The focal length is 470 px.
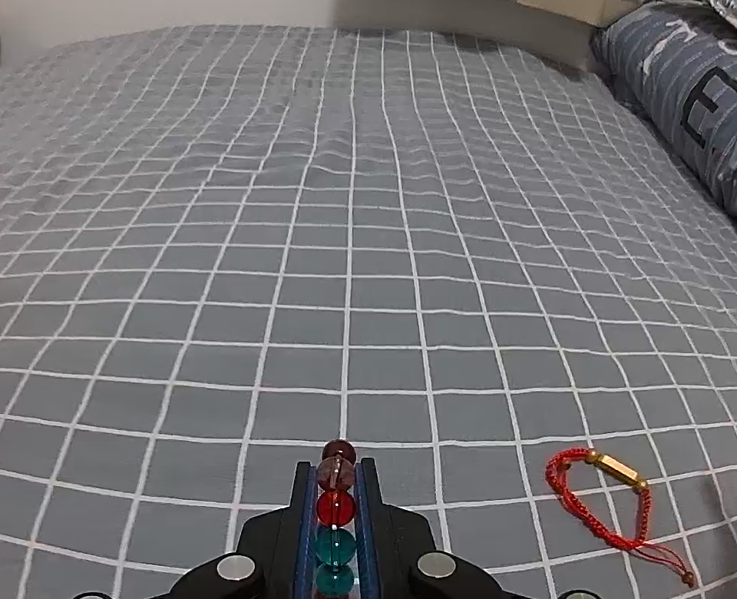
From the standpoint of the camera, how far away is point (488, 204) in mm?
484

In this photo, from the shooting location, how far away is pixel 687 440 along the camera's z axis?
0.258m

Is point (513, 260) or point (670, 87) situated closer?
point (513, 260)

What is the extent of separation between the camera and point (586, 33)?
0.896m

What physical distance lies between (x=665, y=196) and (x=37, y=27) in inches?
52.29

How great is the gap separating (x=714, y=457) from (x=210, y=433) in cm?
32.6

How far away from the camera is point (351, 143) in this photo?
1.817ft

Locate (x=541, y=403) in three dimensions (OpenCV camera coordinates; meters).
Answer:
(0.108, 0.061, 0.273)

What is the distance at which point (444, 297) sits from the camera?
346mm

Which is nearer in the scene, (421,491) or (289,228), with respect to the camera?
(421,491)

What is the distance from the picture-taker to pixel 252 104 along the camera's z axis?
64.7 centimetres

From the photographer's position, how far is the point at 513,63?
85.6 cm

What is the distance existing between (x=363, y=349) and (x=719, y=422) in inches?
10.79

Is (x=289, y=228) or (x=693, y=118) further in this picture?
(x=693, y=118)

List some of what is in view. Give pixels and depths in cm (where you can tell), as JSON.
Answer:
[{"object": "grey checked bedsheet", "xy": [337, 208], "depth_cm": 43.2}, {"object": "red cord bracelet", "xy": [606, 500]}, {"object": "multicoloured glass-bead bracelet", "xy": [335, 546]}]

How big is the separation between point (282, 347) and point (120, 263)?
166mm

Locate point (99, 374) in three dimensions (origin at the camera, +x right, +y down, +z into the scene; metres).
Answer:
(-0.162, 0.041, 0.249)

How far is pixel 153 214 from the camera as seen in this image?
402mm
